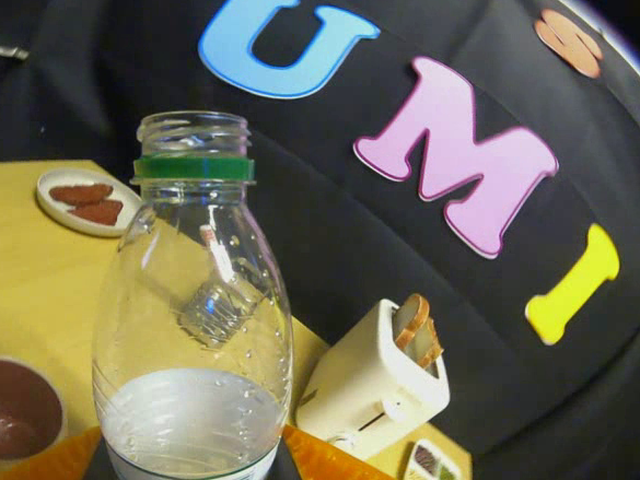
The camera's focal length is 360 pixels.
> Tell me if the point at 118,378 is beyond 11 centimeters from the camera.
No
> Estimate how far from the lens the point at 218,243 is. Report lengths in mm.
Roughly 85 millimeters from the viewpoint.
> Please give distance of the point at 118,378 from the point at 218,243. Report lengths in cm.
approx 4.9 centimeters
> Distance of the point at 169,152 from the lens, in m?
Roughly 0.082 meters.
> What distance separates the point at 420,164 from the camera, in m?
Roughly 0.622 meters.
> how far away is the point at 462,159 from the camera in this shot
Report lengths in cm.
60.9 centimeters.
